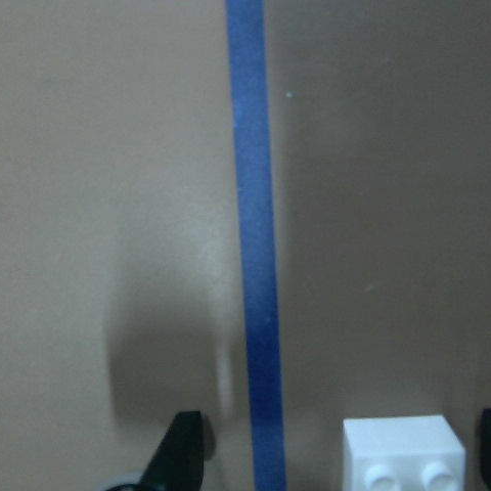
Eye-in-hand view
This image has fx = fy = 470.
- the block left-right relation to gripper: Right
